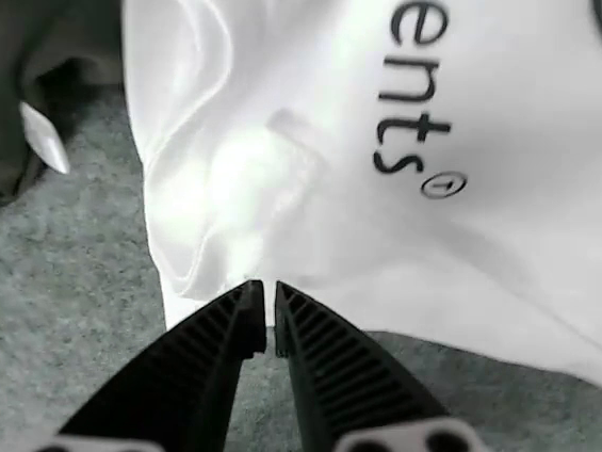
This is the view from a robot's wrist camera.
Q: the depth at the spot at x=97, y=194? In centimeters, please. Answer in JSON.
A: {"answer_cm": 14.6}
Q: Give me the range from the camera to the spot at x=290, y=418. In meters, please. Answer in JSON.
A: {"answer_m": 0.207}
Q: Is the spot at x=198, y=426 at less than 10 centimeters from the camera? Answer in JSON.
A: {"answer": true}
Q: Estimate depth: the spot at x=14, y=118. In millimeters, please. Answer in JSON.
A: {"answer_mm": 126}
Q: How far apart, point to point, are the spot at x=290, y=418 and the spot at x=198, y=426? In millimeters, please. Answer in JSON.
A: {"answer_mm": 135}
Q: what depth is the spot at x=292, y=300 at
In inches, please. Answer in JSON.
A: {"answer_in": 4.8}
